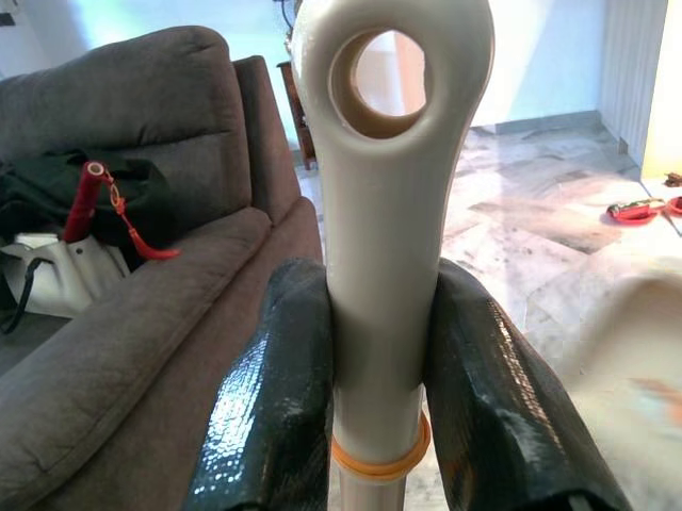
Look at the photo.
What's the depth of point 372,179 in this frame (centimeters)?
7 centimeters.
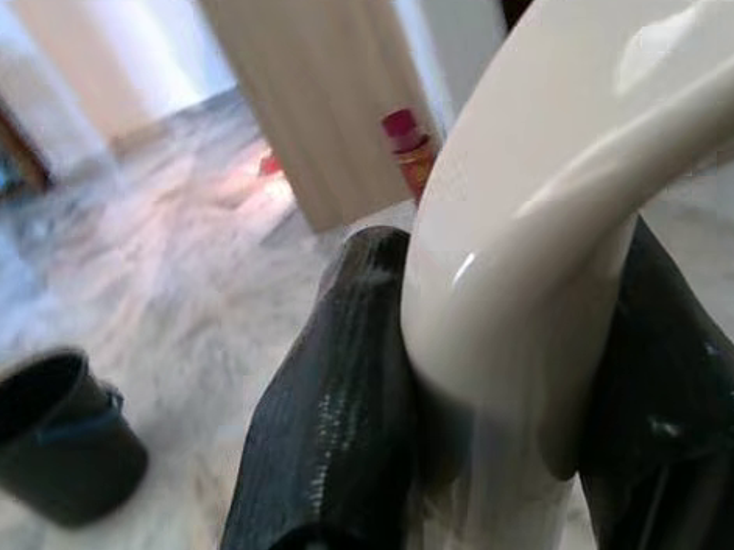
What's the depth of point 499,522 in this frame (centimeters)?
8 centimeters.
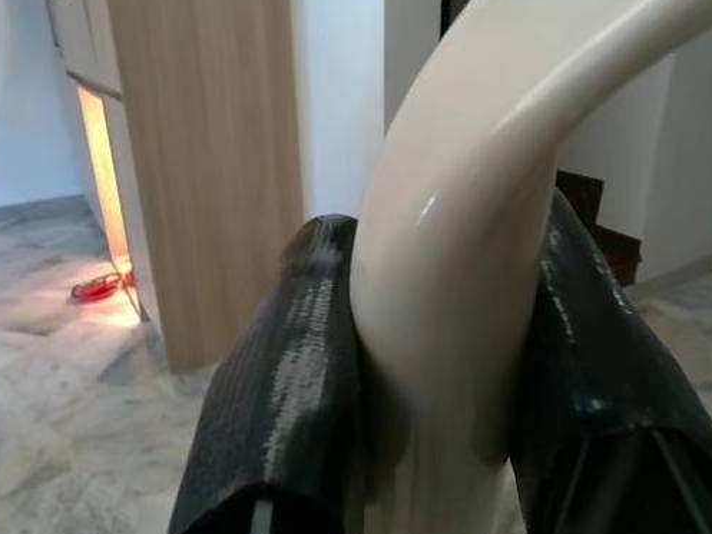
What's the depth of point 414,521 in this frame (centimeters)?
8 centimeters.
